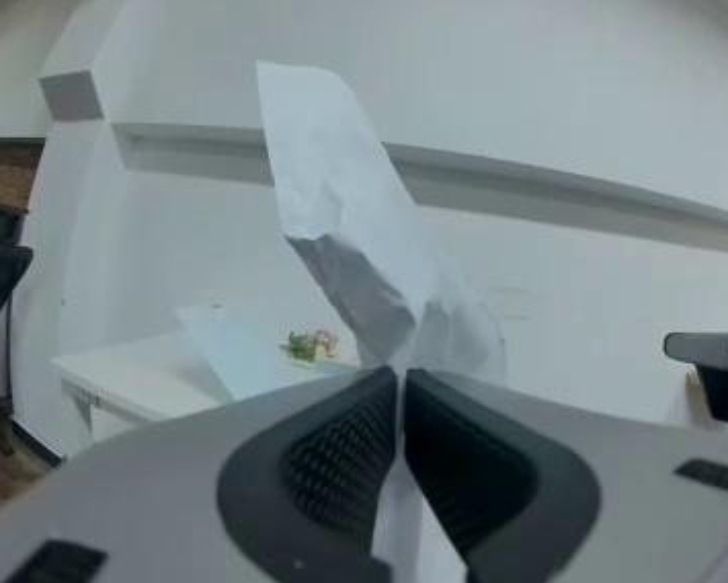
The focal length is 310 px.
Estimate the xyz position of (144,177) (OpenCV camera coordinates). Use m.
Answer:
(-0.947, -0.438, 1.122)

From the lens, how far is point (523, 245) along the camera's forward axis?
1.05 m

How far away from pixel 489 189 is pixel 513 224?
16.1 cm

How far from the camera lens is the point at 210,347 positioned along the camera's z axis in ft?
2.02

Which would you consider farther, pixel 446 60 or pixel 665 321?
pixel 665 321

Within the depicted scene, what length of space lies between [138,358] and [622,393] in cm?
167.7

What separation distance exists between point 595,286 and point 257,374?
1204mm

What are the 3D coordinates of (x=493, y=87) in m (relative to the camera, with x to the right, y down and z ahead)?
(0.452, -0.702, 0.868)

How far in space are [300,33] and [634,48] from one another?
1.50 meters

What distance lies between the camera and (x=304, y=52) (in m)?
0.90

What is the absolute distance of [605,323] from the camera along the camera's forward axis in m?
1.04

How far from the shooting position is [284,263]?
1098 millimetres

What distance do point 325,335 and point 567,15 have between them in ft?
5.39

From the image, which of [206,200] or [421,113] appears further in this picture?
[206,200]

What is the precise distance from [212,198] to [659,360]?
6.515 ft

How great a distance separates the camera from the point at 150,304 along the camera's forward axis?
114.0 cm

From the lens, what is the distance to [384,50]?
0.88 metres

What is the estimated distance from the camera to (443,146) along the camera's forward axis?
0.89 meters

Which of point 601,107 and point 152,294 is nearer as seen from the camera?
point 601,107

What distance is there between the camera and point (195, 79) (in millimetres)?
929

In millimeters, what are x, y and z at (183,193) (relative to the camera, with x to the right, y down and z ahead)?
(-729, -360, 1112)
